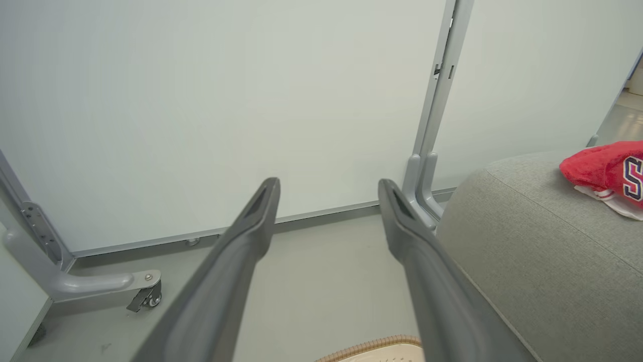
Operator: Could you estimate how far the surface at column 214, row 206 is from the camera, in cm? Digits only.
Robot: 63.7
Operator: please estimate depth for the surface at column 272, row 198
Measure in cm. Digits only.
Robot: 9.3
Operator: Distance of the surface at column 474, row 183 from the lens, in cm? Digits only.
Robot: 52.0
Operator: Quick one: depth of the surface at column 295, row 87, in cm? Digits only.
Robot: 55.5
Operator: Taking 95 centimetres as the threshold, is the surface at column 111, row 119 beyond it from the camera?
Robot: No.
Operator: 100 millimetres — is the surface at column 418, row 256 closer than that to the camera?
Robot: Yes.
